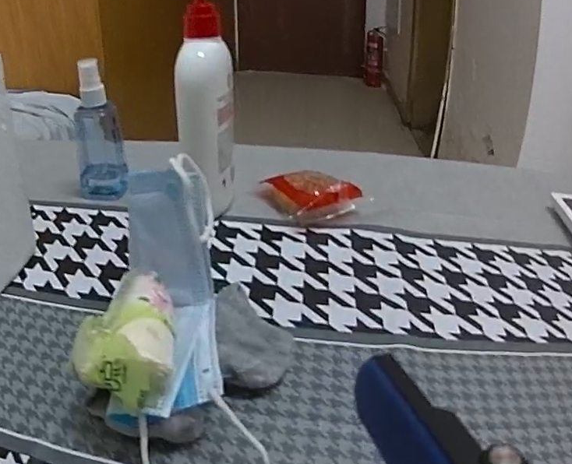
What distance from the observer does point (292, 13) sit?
3.518 meters

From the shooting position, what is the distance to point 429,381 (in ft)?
0.859

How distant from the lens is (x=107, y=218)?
0.387m

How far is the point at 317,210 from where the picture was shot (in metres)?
0.383

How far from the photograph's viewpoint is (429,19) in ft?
8.075

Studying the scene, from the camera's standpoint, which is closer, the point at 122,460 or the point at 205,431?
the point at 122,460

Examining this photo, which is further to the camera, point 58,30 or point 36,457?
point 58,30

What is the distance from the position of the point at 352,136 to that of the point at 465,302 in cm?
239.4

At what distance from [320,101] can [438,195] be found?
281.1 cm

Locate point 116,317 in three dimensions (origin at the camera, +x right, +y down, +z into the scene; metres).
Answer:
(-0.078, 0.041, 0.210)

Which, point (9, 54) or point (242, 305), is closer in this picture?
point (242, 305)

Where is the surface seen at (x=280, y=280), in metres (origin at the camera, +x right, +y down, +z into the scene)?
(-0.004, 0.034, 0.334)

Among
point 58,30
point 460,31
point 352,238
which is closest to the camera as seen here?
point 352,238

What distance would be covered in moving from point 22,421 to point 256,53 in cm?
382.6

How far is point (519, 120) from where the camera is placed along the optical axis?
50.16 inches

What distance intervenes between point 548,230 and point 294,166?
0.883ft

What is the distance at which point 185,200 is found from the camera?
0.242 m

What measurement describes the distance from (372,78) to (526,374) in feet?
11.594

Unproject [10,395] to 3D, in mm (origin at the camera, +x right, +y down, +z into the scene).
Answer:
(-147, 94, 222)

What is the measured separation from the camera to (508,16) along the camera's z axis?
128.1cm

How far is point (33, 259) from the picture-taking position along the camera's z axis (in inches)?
12.95

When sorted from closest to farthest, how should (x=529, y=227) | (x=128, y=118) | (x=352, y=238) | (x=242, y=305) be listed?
(x=242, y=305), (x=352, y=238), (x=529, y=227), (x=128, y=118)

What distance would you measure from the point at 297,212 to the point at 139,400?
9.18 inches
